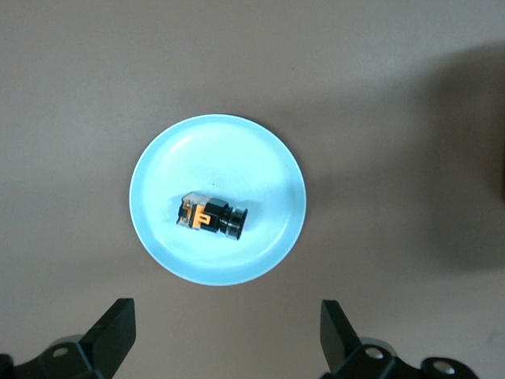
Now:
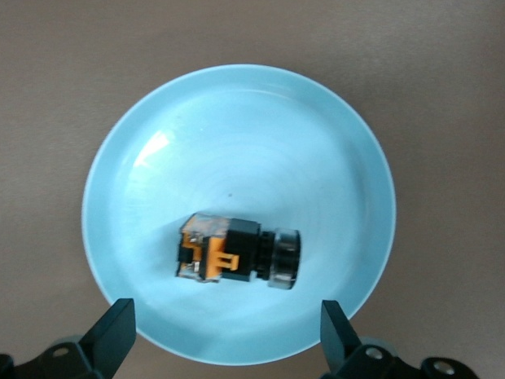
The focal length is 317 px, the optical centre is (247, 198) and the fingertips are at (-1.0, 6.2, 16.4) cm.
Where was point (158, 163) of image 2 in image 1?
[175, 160]
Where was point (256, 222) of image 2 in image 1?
[226, 201]
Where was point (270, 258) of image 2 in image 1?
[228, 221]
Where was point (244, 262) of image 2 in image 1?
[212, 220]
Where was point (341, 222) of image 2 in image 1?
[277, 208]
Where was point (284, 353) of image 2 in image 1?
[231, 279]
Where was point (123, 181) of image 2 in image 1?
[154, 168]
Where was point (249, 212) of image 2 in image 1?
[223, 195]
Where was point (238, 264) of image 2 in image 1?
[209, 221]
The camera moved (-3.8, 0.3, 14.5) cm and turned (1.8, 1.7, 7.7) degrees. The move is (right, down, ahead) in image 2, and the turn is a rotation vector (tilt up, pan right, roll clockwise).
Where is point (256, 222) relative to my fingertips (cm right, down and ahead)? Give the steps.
Same point in image 1: (226, 201)
Lens distortion: small
Without the rotation = (226, 201) rotated by (-1.8, -1.7, -7.7) degrees = (218, 214)
Shift in x = 218 - 256 = -38 px
Pixels from centre = 218 - 247 = -29 px
Depth = (focal length · move right - pixels from centre · move ahead) / shift = (317 · (-3.8) - (-29) · 14.5) / (-38) = (-1204.6 - (-420.5)) / (-38) = -784.1 / (-38) = 20.6 cm
Right of the camera = (x - centre x) · depth / focal length = (256 - 247) · 20.6 / 317 = 0.6 cm
Down from the camera = (y - centre y) · depth / focal length = (222 - 198) · 20.6 / 317 = 1.6 cm
Offset = (right, down, depth) - fingertips = (0.6, 1.6, 20.6) - (-1.0, 6.2, 16.4) = (1.6, -4.6, 4.2) cm
Between the fingers? no
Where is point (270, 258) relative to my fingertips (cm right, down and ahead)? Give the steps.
Same point in image 1: (228, 221)
Lens distortion: small
Without the rotation = (228, 221) rotated by (-1.8, -1.7, -7.7) degrees = (222, 234)
Shift in x = 222 - 270 = -48 px
Pixels from centre = 222 - 247 = -25 px
Depth = (focal length · move right - pixels from centre · move ahead) / shift = (317 · (-3.8) - (-25) · 14.5) / (-48) = (-1204.6 - (-362.5)) / (-48) = -842.1 / (-48) = 17.5 cm
Right of the camera = (x - centre x) · depth / focal length = (270 - 247) · 17.5 / 317 = 1.3 cm
Down from the camera = (y - centre y) · depth / focal length = (258 - 198) · 17.5 / 317 = 3.3 cm
Offset = (right, down, depth) - fingertips = (1.3, 3.3, 17.5) - (-1.0, 6.2, 16.4) = (2.3, -2.9, 1.1) cm
Between the fingers? no
